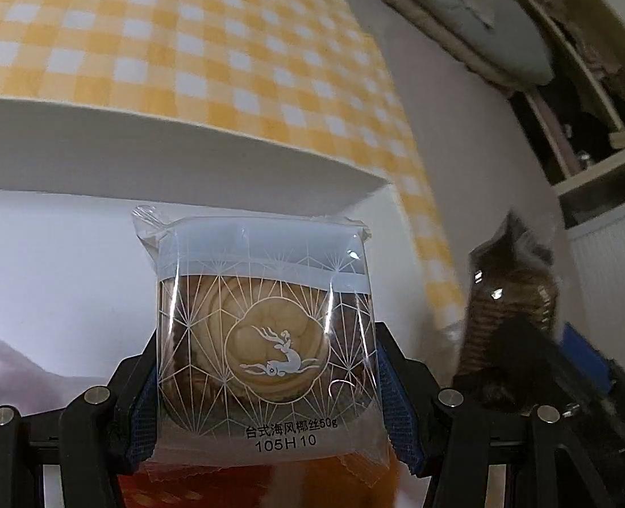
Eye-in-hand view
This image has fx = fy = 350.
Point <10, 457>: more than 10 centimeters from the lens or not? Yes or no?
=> no
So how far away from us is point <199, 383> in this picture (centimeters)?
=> 8.5 centimeters
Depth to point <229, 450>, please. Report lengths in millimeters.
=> 83 millimeters
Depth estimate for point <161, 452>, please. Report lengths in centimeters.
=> 8.0 centimeters
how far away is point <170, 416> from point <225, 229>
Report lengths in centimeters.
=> 5.3 centimeters
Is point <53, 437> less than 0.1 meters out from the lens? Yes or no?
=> yes
